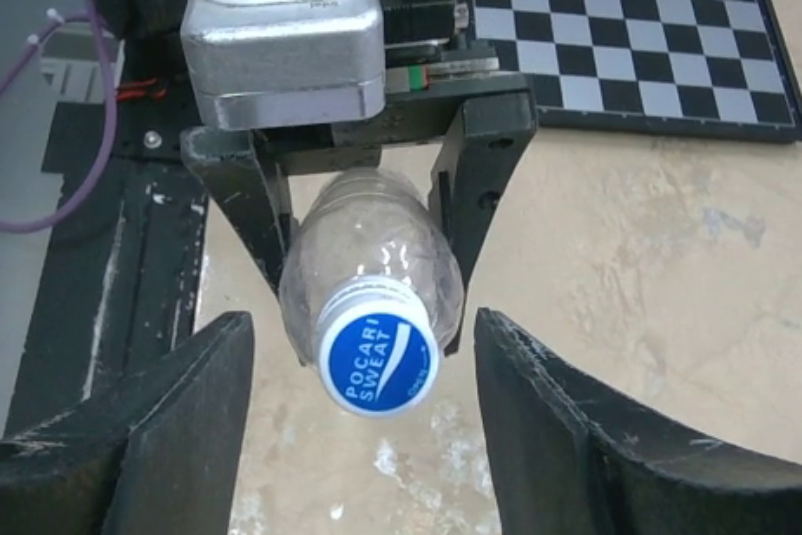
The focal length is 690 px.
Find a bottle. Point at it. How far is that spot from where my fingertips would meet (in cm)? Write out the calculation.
Where the fingertips would meet: at (361, 323), depth ≈ 14.9 cm
Bottle: at (372, 292), depth ≈ 16.7 cm
Ahead = object depth - fingertip depth = 16.7 - 14.9 = 1.8 cm
Right of the fingertips ≈ 0.2 cm
Down from the fingertips ≈ -0.5 cm
Total distance = √(ahead² + right² + down²) = √(1.8² + 0.2² + (-0.5)²) = 1.9 cm
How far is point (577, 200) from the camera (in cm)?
56.6
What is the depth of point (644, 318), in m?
0.529
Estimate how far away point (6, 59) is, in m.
0.557
